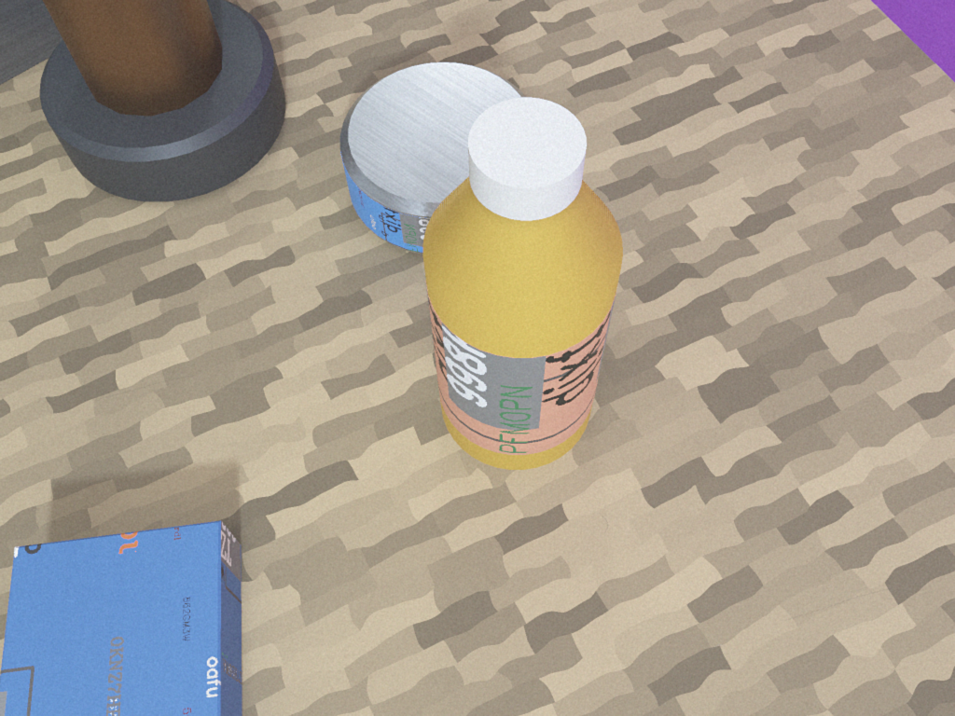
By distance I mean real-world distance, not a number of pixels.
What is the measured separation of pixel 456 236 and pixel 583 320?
0.142 ft

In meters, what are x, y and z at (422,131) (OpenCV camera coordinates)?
(-0.023, -0.094, 0.388)

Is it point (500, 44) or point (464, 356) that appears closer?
point (464, 356)

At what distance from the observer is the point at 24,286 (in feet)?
1.30

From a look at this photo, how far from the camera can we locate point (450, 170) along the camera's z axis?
0.38m

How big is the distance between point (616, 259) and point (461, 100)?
158mm

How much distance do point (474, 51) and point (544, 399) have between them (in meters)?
0.23

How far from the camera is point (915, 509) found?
0.34 metres

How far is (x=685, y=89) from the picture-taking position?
17.46 inches

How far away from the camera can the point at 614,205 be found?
41.1cm

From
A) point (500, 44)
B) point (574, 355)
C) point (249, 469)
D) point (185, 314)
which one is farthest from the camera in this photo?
point (500, 44)

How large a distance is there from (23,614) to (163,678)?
0.05 meters

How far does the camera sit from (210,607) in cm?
30.0

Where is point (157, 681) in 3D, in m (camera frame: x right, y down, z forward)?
(-0.100, 0.101, 0.289)

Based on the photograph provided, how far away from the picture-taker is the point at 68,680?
11.42 inches

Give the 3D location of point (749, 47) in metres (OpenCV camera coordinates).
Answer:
(0.133, -0.153, 0.456)

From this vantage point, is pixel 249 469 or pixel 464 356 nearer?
pixel 464 356

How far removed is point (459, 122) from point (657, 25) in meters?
0.14

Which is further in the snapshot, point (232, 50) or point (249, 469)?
point (232, 50)

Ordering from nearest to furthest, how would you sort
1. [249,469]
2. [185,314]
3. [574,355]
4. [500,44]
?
[574,355], [249,469], [185,314], [500,44]

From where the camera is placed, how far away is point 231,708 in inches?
11.78

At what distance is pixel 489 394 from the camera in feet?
0.98

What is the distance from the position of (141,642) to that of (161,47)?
0.744 ft
